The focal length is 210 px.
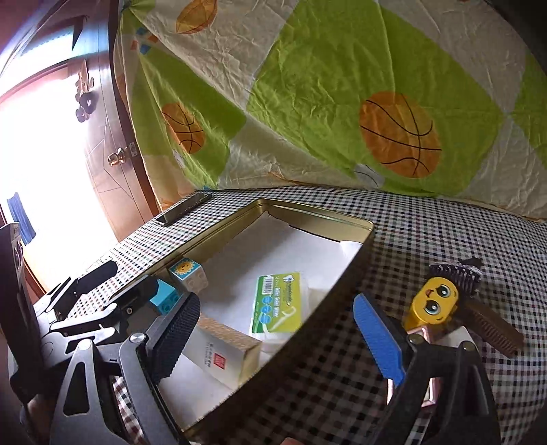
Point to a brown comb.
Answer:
(492,329)

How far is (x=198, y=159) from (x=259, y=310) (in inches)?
18.15

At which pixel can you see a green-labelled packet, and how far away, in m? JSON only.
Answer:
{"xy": [279, 303], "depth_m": 0.182}

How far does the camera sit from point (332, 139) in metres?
0.356

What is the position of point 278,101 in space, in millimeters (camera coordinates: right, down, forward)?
(5, -260, 349)

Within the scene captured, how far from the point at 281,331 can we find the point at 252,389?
54mm

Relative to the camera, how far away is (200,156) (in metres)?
0.501

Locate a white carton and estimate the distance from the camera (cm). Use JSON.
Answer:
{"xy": [222, 349], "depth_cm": 12.5}

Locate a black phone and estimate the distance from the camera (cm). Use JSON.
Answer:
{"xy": [185, 209], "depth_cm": 49.3}

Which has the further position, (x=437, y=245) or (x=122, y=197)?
(x=122, y=197)

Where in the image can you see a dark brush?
[458,270]

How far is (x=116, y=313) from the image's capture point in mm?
103

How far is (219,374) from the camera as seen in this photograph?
0.129 metres

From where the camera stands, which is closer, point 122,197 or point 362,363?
point 362,363

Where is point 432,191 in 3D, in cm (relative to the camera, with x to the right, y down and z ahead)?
(30.3, -8.6, 31.9)

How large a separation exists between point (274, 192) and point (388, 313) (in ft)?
1.221

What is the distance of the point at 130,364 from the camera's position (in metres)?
0.050

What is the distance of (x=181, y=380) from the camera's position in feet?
0.478

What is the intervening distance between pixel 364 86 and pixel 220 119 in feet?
1.071

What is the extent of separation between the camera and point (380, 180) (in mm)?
369

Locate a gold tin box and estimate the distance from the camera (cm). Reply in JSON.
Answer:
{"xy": [318, 214], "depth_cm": 28.2}

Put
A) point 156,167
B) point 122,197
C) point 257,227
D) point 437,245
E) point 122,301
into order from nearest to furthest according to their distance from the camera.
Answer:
1. point 122,301
2. point 437,245
3. point 257,227
4. point 156,167
5. point 122,197

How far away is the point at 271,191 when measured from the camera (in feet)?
1.624
